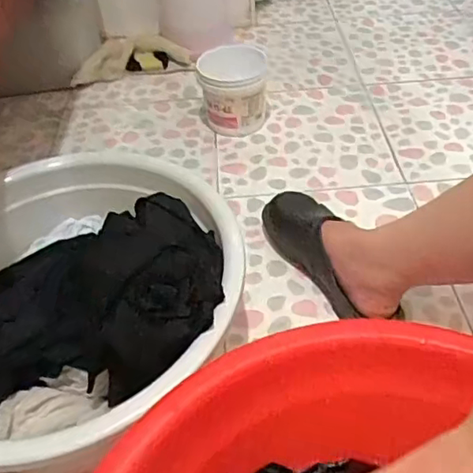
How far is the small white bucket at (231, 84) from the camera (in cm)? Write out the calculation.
Edge pixels: (231, 43), (231, 136)
Actual size ~ 16.5 cm
Apparent size = 136 - 43 = 93 px
Focal length ~ 570 px
Distance = focal length * actual size / apparent size = 570 * 16.5 / 93 = 101.1 cm
